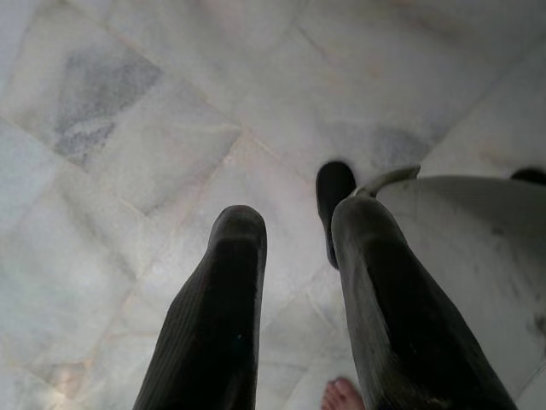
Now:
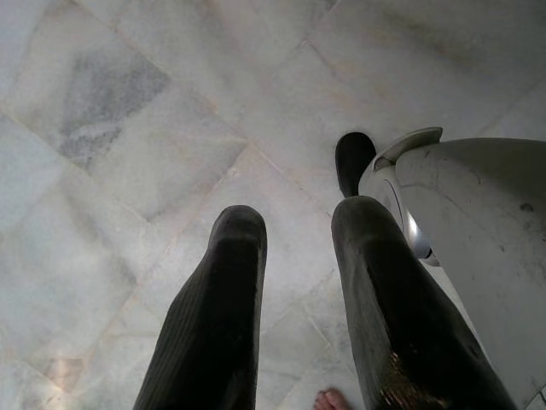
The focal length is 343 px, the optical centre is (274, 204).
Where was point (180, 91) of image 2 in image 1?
[172, 83]
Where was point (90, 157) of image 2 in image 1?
[86, 154]
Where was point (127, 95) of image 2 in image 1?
[120, 89]
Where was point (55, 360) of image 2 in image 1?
[56, 365]
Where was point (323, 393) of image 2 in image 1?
[332, 383]
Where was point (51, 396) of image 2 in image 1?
[54, 404]
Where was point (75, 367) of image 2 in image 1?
[77, 372]
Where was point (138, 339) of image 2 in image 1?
[140, 338]
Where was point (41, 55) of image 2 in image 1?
[34, 56]
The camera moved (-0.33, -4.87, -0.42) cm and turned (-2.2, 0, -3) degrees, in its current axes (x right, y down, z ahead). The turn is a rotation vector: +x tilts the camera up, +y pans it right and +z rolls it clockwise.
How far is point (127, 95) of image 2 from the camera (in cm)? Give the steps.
In image 1: (120, 89)
Lens distortion: small
Without the rotation = (120, 89) rotated by (2.2, 0, 3) degrees = (124, 66)
Parallax in y = 66 - 95 = -29 px
Pixels from centre = 66 - 204 = -138 px
Depth = (focal length * move down - pixels from centre * move ahead) / parallax = (343 * (-4.87) - (-138) * (-0.42)) / (-29) = (-1670.41 - 57.96) / (-29) = -1728.37 / (-29) = 59.6 cm
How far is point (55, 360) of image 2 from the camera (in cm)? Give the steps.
In image 1: (56, 365)
Lens distortion: small
Without the rotation = (56, 365) rotated by (2.2, 0, 3) degrees = (52, 338)
Parallax in y = 338 - 360 = -22 px
Pixels from centre = 338 - 204 = 134 px
Depth = (focal length * move down - pixels from centre * move ahead) / parallax = (343 * (-4.87) - 134 * (-0.42)) / (-22) = (-1670.41 - (-56.28)) / (-22) = -1614.13 / (-22) = 73.4 cm
